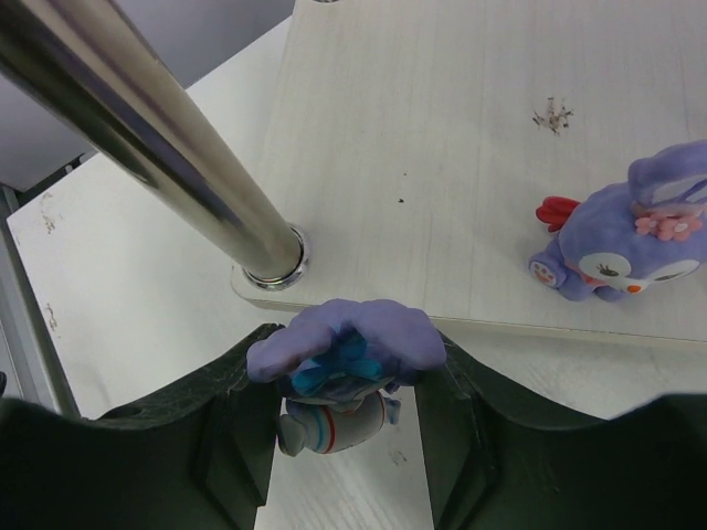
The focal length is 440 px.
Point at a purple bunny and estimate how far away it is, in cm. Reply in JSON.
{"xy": [634, 236], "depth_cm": 10.8}
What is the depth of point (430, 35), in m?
0.208
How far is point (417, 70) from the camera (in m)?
0.203
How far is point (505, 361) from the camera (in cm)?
21.4
